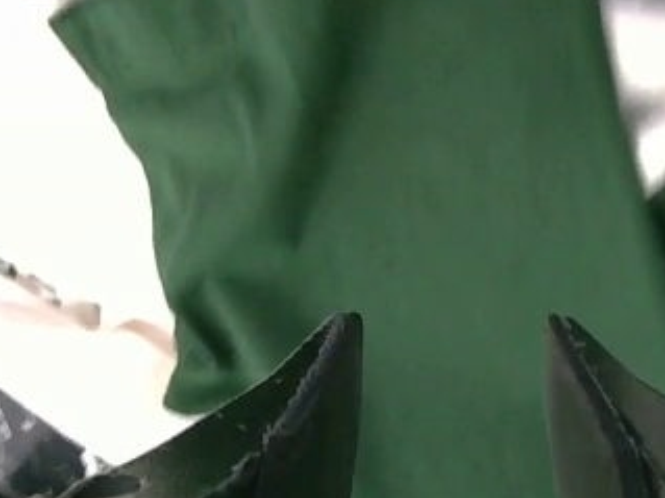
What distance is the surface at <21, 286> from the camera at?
Approximately 42.5 cm.
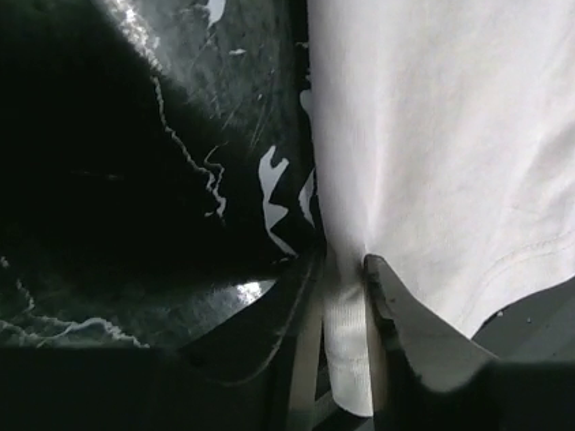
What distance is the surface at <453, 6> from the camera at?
Approximately 12.9 cm.
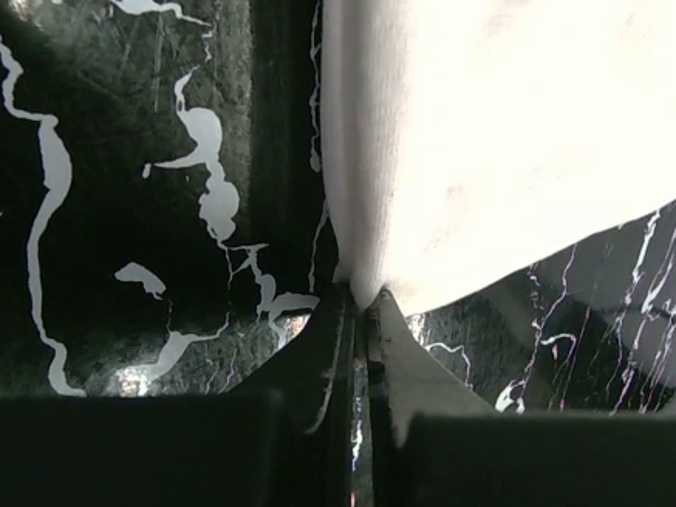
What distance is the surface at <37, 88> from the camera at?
Approximately 8.9 cm.
